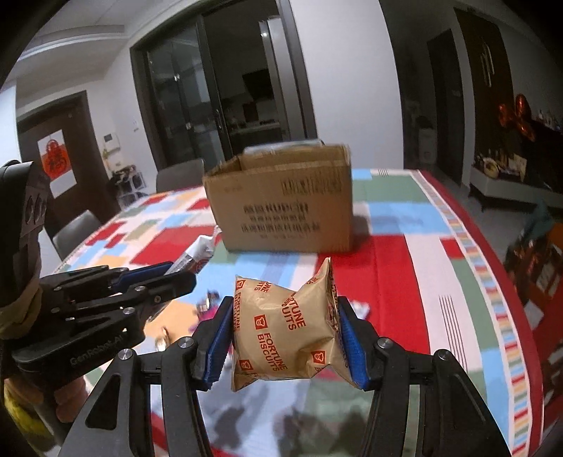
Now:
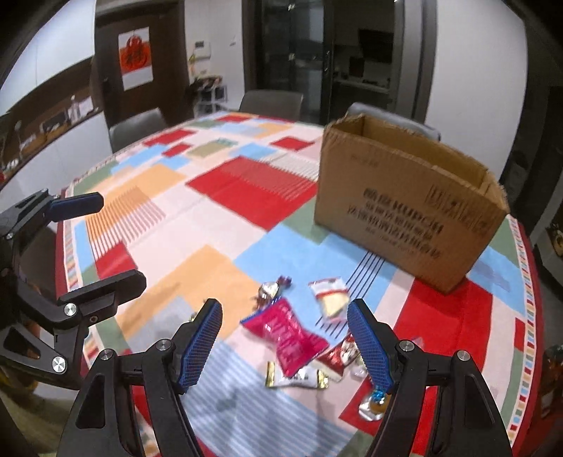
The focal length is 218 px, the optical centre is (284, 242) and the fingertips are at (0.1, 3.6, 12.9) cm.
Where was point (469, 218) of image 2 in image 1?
[320, 186]
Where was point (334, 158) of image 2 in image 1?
[215, 197]
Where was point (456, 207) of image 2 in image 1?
[306, 184]
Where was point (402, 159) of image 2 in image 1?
[253, 175]
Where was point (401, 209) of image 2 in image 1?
[272, 208]
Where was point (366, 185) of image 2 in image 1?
[243, 204]
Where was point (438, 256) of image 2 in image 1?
[319, 227]
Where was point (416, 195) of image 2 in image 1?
[275, 193]
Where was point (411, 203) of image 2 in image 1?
[276, 200]
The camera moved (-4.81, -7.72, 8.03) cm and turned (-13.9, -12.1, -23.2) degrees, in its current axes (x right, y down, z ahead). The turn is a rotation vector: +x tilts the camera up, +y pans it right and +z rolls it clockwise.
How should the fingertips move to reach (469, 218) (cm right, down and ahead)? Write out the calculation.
Same point in image 1: (320, 186)
Lens distortion: too large to triangulate
Depth by eye: about 16.3 cm
Right of the camera: about 19.1 cm
Down from the camera: about -2.5 cm
Offset = (right, down, depth) - fingertips = (19.1, -2.5, 16.3) - (0.1, 3.6, 12.9) = (19.0, -6.1, 3.4) cm
Between the fingers? no
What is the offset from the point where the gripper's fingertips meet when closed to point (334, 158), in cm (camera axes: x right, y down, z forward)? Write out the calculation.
Same point in image 1: (215, 197)
Lens distortion: too large to triangulate
Depth by eye: about 23.8 cm
Right of the camera: about 5.9 cm
Down from the camera: about -9.9 cm
Offset = (right, down, depth) - fingertips = (5.9, -9.9, 23.8) - (0.1, 3.6, 12.9) = (5.8, -13.5, 10.9) cm
Between the fingers? no
